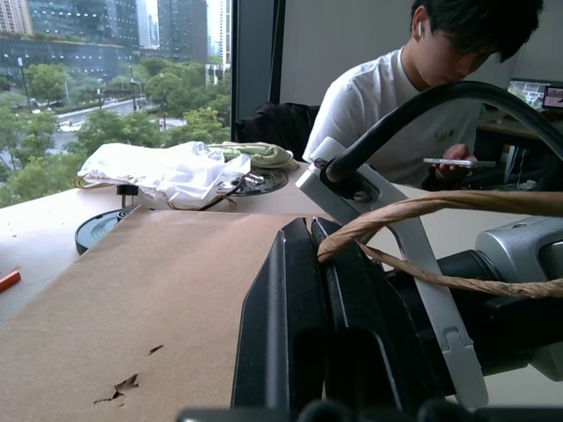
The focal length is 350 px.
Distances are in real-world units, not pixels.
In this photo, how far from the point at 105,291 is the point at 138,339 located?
78 millimetres

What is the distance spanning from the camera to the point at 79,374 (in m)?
0.231

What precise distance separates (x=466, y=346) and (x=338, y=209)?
6.8 cm

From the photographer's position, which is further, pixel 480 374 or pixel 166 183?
pixel 166 183

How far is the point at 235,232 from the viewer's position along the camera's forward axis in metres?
0.421

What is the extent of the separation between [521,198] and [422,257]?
0.204ft

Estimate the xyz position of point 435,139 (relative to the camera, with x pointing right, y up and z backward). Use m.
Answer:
(0.408, 0.199, -0.907)

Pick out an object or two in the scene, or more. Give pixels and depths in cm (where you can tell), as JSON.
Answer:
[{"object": "handle", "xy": [414, 211]}, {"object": "person", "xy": [374, 97], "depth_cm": 87.1}]

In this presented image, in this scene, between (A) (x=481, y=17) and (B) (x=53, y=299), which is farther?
(A) (x=481, y=17)

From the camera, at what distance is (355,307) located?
61 mm

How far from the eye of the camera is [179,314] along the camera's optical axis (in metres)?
0.291

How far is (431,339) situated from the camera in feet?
0.417

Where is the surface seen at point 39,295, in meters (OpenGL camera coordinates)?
(-0.209, -0.071, -0.294)

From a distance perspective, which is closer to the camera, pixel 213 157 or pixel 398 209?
pixel 398 209

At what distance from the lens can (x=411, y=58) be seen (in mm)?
848

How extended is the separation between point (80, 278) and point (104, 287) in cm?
2.8

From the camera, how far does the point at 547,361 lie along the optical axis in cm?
13.9

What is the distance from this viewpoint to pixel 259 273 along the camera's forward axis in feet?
0.244
